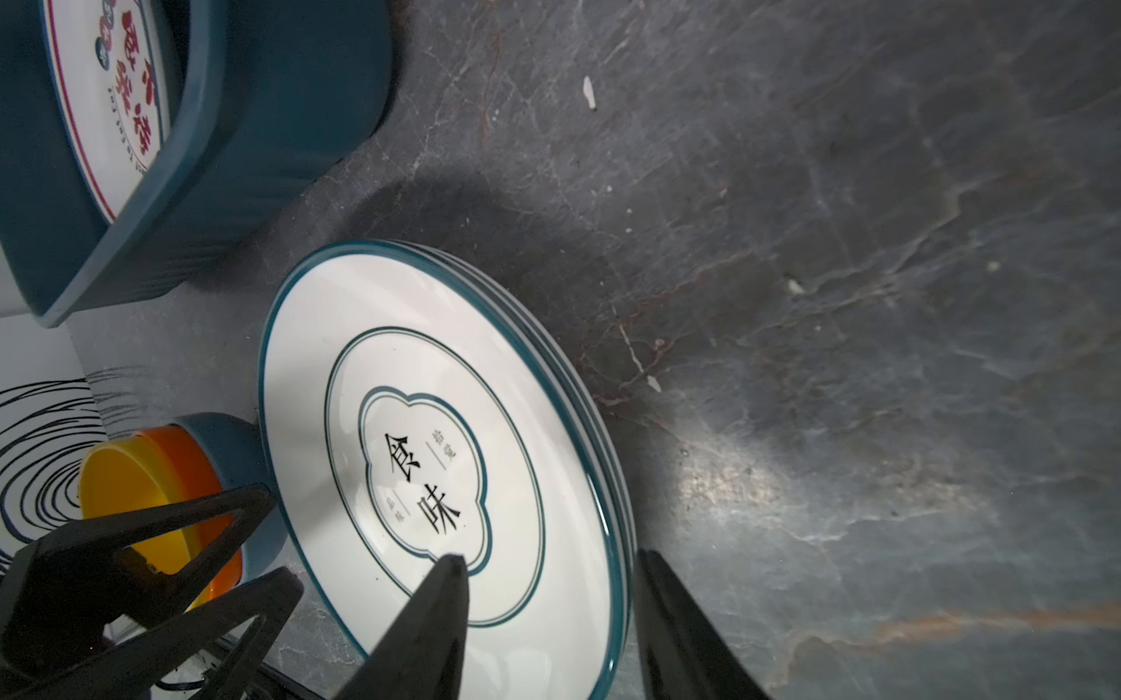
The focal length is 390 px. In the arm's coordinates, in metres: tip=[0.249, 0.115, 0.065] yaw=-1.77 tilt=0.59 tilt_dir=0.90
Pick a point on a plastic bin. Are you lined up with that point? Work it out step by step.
Plastic bin: pixel (285, 81)
Spot straight below the gripper: (584, 517)
Offset right in the picture ≈ -0.093 m
Offset up in the picture ≈ 0.118 m
Picture right, in the arm's axes = (cos(yaw), sin(yaw)) = (cos(-1.77), sin(-1.77)) = (-0.198, -0.980)
Picture up, in the arm's axes = (-sin(yaw), cos(yaw)) = (0.980, -0.198)
Move = offset right · picture right + offset up · picture up = -0.093 · (-0.198, -0.980) + 0.118 · (0.980, -0.198) = (0.134, 0.068) m
Goal = tip + move = (0.249, 0.115) + (0.134, 0.068) = (0.383, 0.183) m
Distance to move = √(0.134² + 0.068²) = 0.150 m
Lined up (within 0.02 m)? 0.150 ≥ 0.02, so no
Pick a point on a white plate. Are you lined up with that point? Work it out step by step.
White plate: pixel (426, 448)
Spot straight below the gripper: (584, 517)
Offset right in the picture ≈ -0.082 m
Offset up in the picture ≈ -0.005 m, after correcting for the viewing angle (in raw pixels, the point is above the landing spot)
Picture right, in the arm's axes = (cos(yaw), sin(yaw)) = (cos(-1.77), sin(-1.77)) = (-0.198, -0.980)
Picture up, in the arm's axes = (-sin(yaw), cos(yaw)) = (0.980, -0.198)
Move = offset right · picture right + offset up · picture up = -0.082 · (-0.198, -0.980) + (-0.005) · (0.980, -0.198) = (0.011, 0.081) m
Goal = tip + move = (0.249, 0.115) + (0.011, 0.081) = (0.260, 0.196) m
Distance to move = √(0.011² + 0.081²) = 0.082 m
Lined up (within 0.02 m)? 0.082 ≥ 0.02, so no
